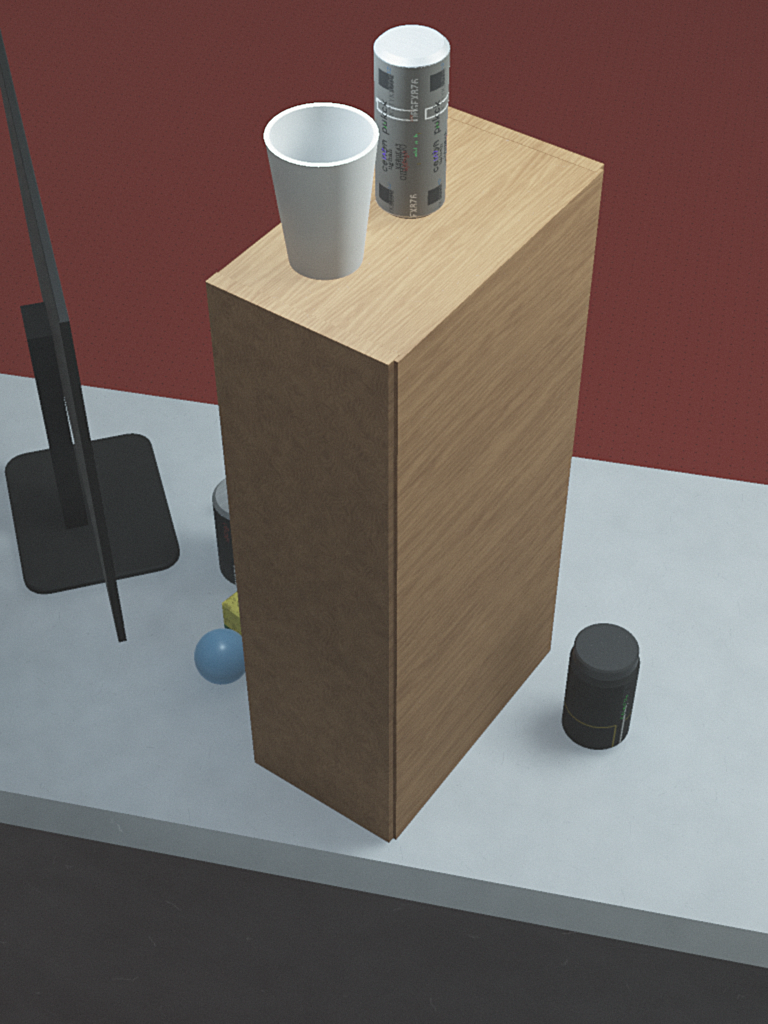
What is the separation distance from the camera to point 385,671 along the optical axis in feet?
4.392

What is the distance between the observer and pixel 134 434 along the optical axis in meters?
1.896

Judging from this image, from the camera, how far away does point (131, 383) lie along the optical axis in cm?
329.5

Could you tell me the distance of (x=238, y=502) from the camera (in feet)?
4.317

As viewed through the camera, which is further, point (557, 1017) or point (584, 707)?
point (584, 707)

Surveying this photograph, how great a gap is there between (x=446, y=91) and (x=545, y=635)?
0.658m

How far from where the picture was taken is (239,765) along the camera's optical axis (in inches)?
62.21

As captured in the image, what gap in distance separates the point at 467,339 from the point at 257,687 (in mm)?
454

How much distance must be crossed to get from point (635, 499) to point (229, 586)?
468 millimetres

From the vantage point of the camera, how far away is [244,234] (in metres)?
3.649

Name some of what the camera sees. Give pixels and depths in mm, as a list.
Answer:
- monitor (119, 458): 1868 mm
- jar (600, 686): 1515 mm

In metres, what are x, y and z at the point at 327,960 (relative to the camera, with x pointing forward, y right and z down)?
(0.926, -0.032, 0.256)

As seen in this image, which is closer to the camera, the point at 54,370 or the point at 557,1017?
the point at 557,1017

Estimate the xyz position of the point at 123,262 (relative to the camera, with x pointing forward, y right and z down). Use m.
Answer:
(3.578, -0.573, -0.549)

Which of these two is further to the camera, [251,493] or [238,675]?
[238,675]

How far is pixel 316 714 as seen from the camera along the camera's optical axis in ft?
4.762

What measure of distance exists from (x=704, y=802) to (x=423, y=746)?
287 mm

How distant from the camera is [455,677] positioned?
1468 mm
